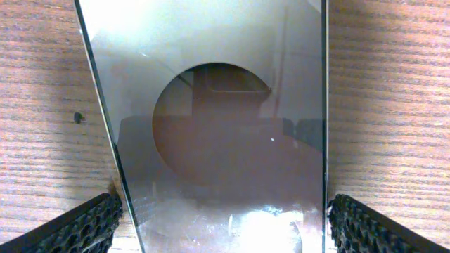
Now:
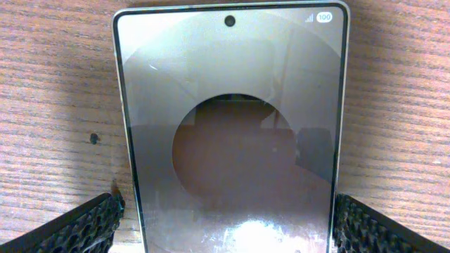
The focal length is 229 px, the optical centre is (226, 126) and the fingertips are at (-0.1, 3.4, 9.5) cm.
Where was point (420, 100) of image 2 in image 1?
[419, 57]
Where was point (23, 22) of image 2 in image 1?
out of view
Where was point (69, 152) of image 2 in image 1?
[54, 133]
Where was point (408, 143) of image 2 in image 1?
[408, 105]
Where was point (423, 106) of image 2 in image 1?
[422, 64]
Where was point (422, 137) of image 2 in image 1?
[422, 98]
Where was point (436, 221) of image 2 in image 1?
[438, 185]
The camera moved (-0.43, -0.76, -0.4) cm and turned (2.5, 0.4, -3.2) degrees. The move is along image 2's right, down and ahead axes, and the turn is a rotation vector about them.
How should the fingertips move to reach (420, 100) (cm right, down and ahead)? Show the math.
Match in image 1: (419, 57)
Lens distortion: small
With the camera's turn undone = (419, 57) rotated by (-2.5, -0.4, 3.2) degrees = (417, 79)
Shift in y = 79 - 100 = -21 px
Pixels from centre = 79 - 126 = -47 px
Depth = (focal length · move down - pixels from centre · move ahead) / shift = (229 · (-0.76) - (-47) · (-0.4)) / (-21) = (-174.04 - 18.8) / (-21) = -192.84 / (-21) = 9.2 cm
Right of the camera = (x - centre x) · depth / focal length = (420 - 226) · 9.2 / 229 = 7.8 cm
Down from the camera = (y - centre y) · depth / focal length = (100 - 126) · 9.2 / 229 = -1.0 cm
From the fingertips = (right, down, depth) - fingertips = (7.8, -1.0, 9.2) - (-0.1, 3.4, 9.5) = (7.9, -4.4, -0.3) cm
Between the fingers? no
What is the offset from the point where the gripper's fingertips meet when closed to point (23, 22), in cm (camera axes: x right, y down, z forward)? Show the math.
Match in image 1: out of view, so can't triangulate
Estimated depth ≈ 8.0 cm
Right of the camera = (x - centre x) · depth / focal length = (23 - 226) · 8.0 / 229 = -7.1 cm
Down from the camera = (y - centre y) · depth / focal length = (22 - 126) · 8.0 / 229 = -3.6 cm
From the fingertips = (right, down, depth) - fingertips = (-7.1, -3.6, 8.0) - (-0.1, 3.4, 9.5) = (-7.0, -7.0, -1.5) cm
Between the fingers? no
